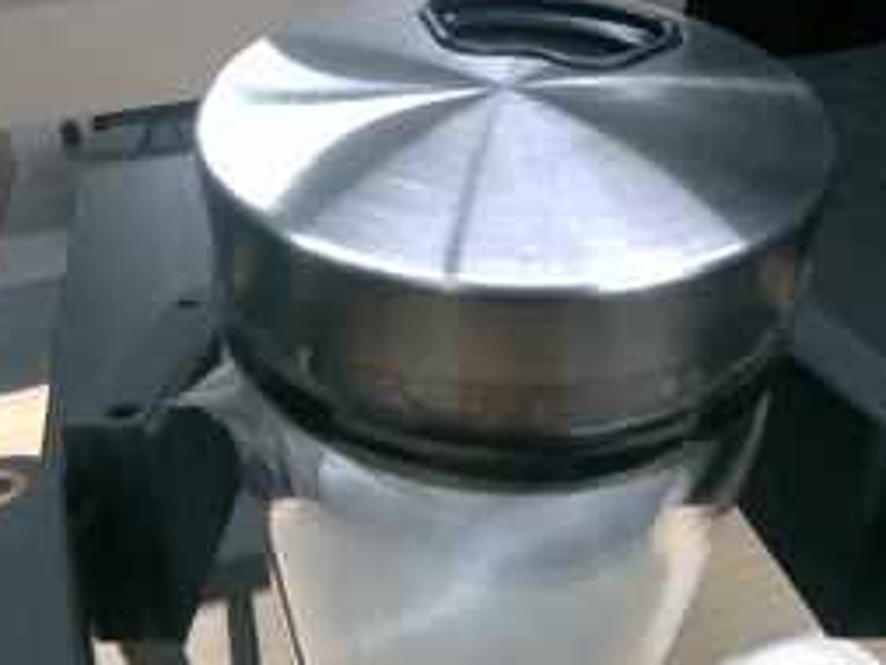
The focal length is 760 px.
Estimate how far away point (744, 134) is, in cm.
6.6
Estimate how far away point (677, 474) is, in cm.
6.5
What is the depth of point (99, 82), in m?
1.49
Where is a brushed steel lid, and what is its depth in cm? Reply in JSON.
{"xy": [516, 166], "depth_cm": 6.2}
